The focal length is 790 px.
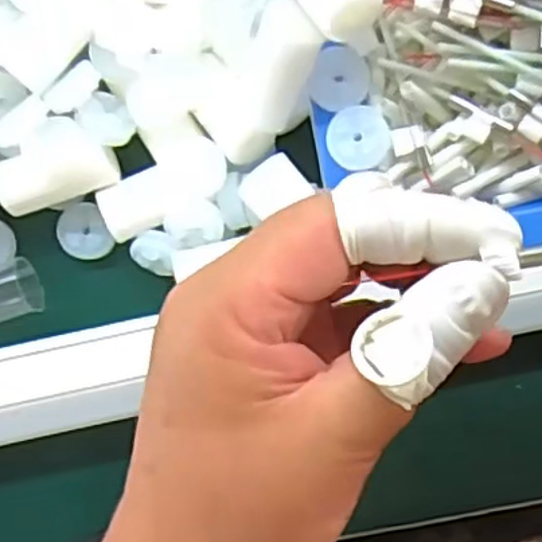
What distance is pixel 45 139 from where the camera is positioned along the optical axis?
0.939ft

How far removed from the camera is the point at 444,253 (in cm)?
19.6

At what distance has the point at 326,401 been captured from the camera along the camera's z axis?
19.2cm

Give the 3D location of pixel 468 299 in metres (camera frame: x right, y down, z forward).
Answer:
(0.049, 0.007, 0.192)

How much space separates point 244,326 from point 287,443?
0.098ft

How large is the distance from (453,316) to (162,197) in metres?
0.137

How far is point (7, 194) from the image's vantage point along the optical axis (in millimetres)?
295

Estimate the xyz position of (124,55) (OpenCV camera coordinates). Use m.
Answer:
(-0.048, -0.072, 0.282)

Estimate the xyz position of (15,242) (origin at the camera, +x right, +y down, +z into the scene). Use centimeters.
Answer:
(-9.7, -1.0, 31.9)

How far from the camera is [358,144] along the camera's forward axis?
0.873 ft

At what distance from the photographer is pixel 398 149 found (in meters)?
0.267

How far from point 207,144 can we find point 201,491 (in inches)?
5.64

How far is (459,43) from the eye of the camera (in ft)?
0.827

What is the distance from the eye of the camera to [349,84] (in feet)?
0.893

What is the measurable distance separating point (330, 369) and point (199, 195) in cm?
11.4

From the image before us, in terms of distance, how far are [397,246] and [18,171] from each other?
154 mm

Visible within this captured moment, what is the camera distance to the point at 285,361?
198mm
